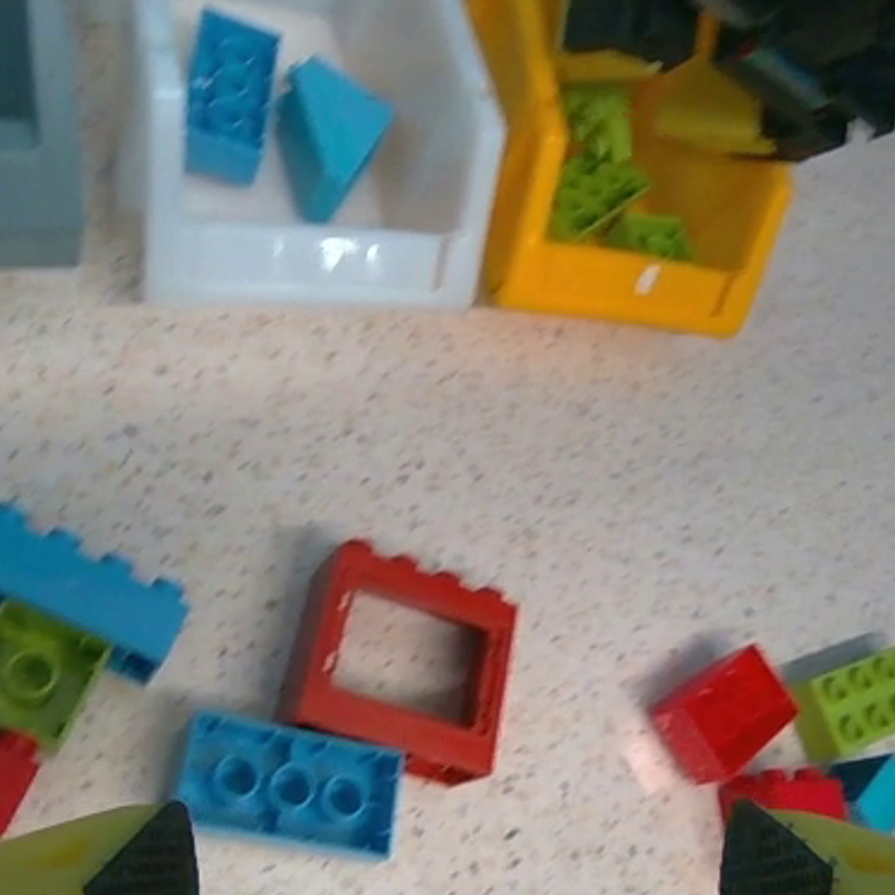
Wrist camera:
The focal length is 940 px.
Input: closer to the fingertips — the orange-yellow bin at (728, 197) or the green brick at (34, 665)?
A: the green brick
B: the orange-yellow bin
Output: A: the green brick
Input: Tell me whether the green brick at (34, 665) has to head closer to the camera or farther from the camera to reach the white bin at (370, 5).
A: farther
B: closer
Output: A: farther
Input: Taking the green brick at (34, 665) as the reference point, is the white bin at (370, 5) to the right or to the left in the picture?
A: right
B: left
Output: A: right
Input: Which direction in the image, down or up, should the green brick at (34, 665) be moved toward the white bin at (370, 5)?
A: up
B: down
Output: A: up
